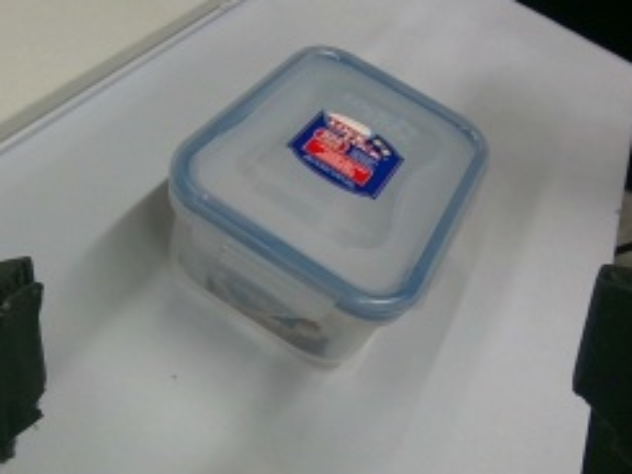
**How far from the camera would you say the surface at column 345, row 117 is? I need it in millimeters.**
That's 221 millimeters.

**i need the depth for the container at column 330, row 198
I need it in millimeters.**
Somewhere near 191 millimeters.

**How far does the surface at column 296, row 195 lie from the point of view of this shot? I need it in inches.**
It's about 7.4 inches away.

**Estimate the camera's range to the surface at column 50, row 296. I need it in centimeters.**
Its depth is about 19.0 centimeters.

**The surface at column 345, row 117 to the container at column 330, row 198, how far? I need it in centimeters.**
They're about 4.5 centimeters apart.

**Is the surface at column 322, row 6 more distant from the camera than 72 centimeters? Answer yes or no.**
No

